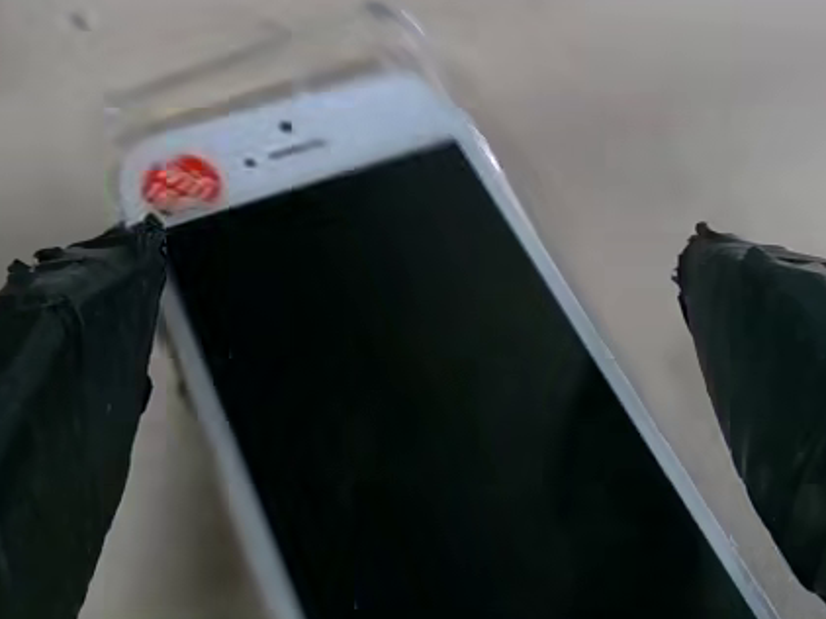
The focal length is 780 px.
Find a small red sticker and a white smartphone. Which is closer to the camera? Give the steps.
Small red sticker: at (183, 183), depth ≈ 12.7 cm
White smartphone: at (460, 494), depth ≈ 10.3 cm
Comparison: 10.3 < 12.7
Answer: white smartphone
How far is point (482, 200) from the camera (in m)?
0.129
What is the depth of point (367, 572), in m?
0.098
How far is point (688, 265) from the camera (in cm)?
9.5
